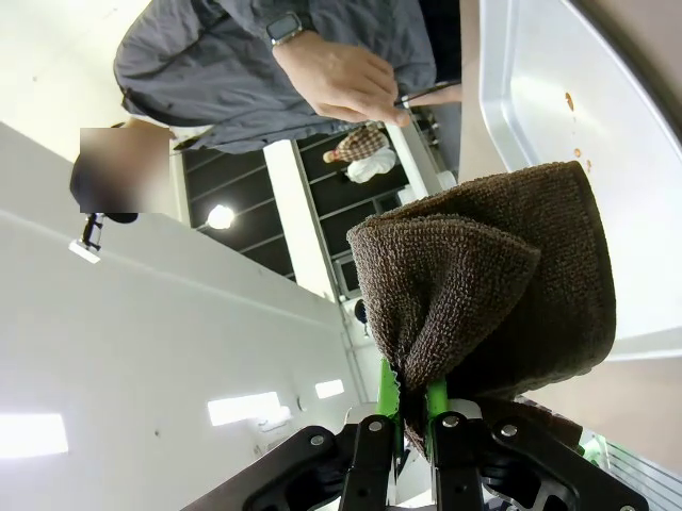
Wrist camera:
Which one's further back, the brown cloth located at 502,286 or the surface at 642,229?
The surface at 642,229.
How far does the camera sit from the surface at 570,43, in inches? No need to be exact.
9 in.
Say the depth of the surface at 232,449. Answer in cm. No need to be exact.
241 cm.
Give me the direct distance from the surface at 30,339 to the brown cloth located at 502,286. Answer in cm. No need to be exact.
186 cm.
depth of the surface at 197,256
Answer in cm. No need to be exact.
296 cm.
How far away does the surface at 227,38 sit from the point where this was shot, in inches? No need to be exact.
22 in.
